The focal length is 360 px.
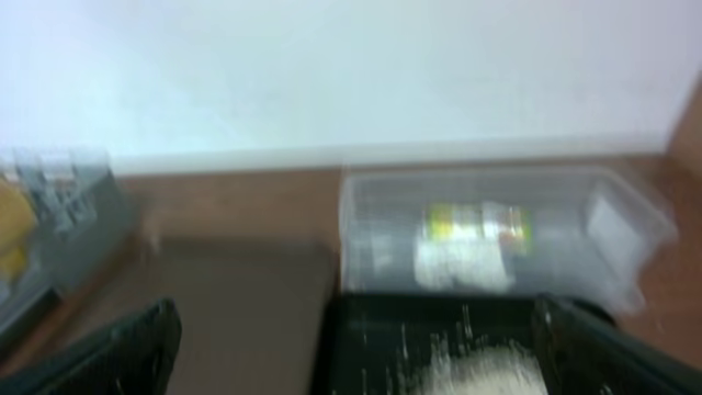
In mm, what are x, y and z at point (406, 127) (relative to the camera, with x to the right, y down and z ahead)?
(105, -122, 639)

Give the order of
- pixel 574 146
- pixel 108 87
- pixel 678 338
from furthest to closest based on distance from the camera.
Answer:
pixel 574 146
pixel 108 87
pixel 678 338

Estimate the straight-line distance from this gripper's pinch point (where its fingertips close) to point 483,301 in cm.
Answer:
30.5

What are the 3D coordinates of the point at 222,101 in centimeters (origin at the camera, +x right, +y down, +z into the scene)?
(-21.9, -16.5, 62.0)

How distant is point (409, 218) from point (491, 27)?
0.330 metres

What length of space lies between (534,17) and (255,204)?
52.5cm

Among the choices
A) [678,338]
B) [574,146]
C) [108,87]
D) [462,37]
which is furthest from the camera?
[574,146]

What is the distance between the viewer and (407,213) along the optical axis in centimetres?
47.9

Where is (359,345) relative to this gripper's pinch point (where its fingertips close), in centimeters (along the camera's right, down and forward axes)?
(1.2, 11.6, 26.4)

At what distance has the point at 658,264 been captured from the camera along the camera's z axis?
0.429 meters

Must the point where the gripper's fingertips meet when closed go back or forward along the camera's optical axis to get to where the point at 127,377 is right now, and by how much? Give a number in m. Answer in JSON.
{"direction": "back", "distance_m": 0.017}

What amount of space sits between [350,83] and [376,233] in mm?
267

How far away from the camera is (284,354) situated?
0.354 m

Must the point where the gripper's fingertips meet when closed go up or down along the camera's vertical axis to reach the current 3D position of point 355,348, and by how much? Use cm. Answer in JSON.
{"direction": "down", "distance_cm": 11.8}

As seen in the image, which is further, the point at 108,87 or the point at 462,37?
the point at 108,87

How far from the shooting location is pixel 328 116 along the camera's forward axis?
632 mm

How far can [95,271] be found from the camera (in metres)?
0.476

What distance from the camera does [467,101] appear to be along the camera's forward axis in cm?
61.0

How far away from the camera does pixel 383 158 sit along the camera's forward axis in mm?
673

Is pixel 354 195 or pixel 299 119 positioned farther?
pixel 299 119

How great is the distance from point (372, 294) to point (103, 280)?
1.158ft

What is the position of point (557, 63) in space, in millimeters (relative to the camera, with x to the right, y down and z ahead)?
(340, -215, 572)

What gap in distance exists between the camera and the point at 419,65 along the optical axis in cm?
58.0

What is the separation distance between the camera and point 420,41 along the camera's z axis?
0.561m

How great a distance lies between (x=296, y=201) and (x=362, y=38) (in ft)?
0.916

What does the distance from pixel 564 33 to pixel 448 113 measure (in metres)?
0.208

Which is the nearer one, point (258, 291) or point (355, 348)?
point (355, 348)
